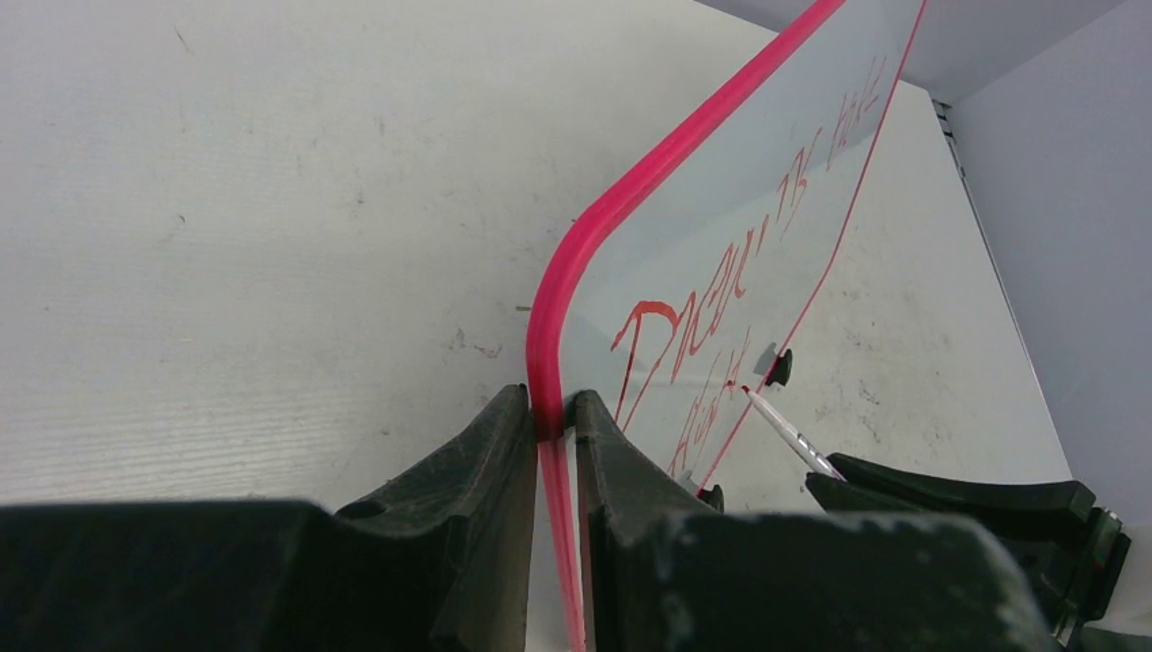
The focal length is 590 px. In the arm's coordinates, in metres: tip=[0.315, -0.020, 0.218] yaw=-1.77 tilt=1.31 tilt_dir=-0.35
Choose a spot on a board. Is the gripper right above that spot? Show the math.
Board: at (689, 265)
Going straight down, the gripper lands at: (372, 489)
Gap right in the image ≈ 0.042 m
Gap up in the image ≈ 0.046 m
Image right, in the arm's axes = (cos(yaw), sin(yaw)) = (cos(-1.77), sin(-1.77)) = (-0.198, -0.980)
Image up, in the arm's axes = (-sin(yaw), cos(yaw)) = (0.980, -0.198)
Move = gap right × image right + gap up × image up = 0.042 × (-0.198, -0.980) + 0.046 × (0.980, -0.198) = (0.037, -0.050) m
Goal = tip + move = (0.315, -0.020) + (0.037, -0.050) = (0.352, -0.070) m
Length of the move = √(0.037² + (-0.050)²) = 0.062 m
Lined up (within 0.02 m)? 0.062 ≥ 0.02, so no
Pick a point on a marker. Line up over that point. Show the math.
Marker: at (802, 444)
Going straight down, the gripper lands at: (372, 489)
Gap right in the image ≈ 0.225 m
Gap up in the image ≈ 0.031 m
Image right, in the arm's axes = (cos(yaw), sin(yaw)) = (cos(-1.77), sin(-1.77)) = (-0.198, -0.980)
Image up, in the arm's axes = (-sin(yaw), cos(yaw)) = (0.980, -0.198)
Move = gap right × image right + gap up × image up = 0.225 × (-0.198, -0.980) + 0.031 × (0.980, -0.198) = (-0.014, -0.227) m
Goal = tip + move = (0.315, -0.020) + (-0.014, -0.227) = (0.301, -0.247) m
Length of the move = √((-0.014)² + (-0.227)²) = 0.227 m
Lined up already (within 0.02 m)? 0.227 ≥ 0.02, so no
